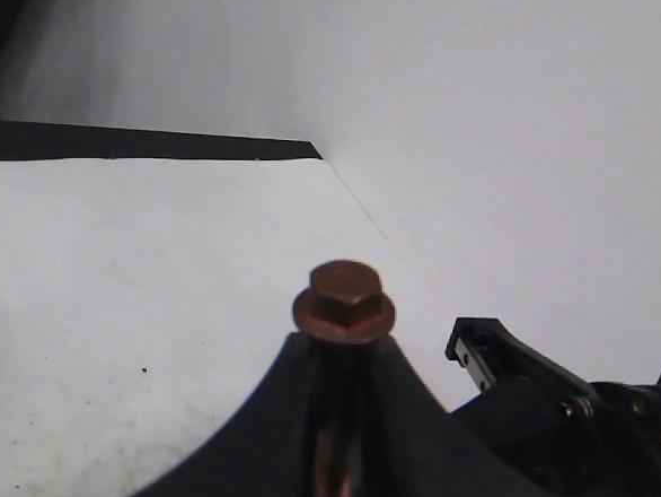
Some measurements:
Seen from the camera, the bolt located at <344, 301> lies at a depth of 10.1 cm.
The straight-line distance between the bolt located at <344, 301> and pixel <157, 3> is 104.8 cm.
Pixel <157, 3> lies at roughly 99.5 cm from the camera.
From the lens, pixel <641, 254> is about 63.8 cm away.
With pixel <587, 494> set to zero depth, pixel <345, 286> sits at -4.3 cm.
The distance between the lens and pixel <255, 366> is 50.8 cm.
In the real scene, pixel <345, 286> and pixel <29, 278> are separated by 39.1 cm, point to point.
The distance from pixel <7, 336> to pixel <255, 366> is 20.0 cm.
